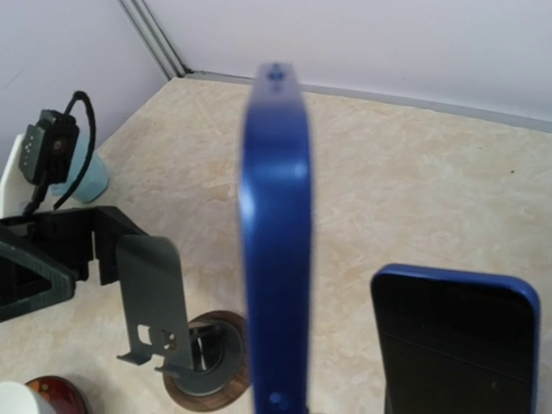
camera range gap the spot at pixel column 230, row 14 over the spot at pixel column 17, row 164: 0.321 metres
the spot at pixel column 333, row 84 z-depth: 0.600 metres
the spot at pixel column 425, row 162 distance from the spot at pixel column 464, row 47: 0.131 metres
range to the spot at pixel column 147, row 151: 0.654 metres
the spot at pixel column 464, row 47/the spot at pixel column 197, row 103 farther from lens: The spot at pixel column 197, row 103
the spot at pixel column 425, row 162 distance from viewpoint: 0.424 metres
